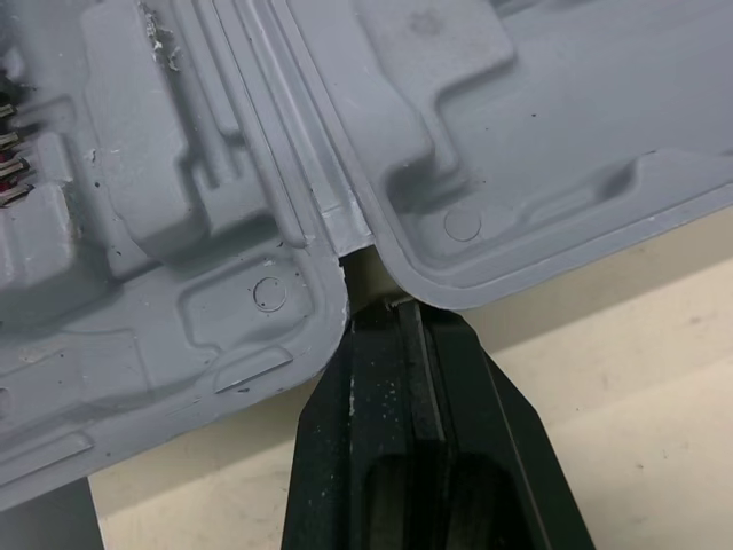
the spot at pixel (711,338) depth value ... 0.105 meters
farther one between the spot at pixel (242,260) and the spot at pixel (591,260) ... The spot at pixel (242,260)
the spot at pixel (277,83) vs the spot at pixel (491,377) nearer ... The spot at pixel (491,377)
the spot at pixel (112,304) observed depth ... 0.106 meters
3D dist the spot at pixel (112,304) to the spot at pixel (277,83) ... 0.064 meters
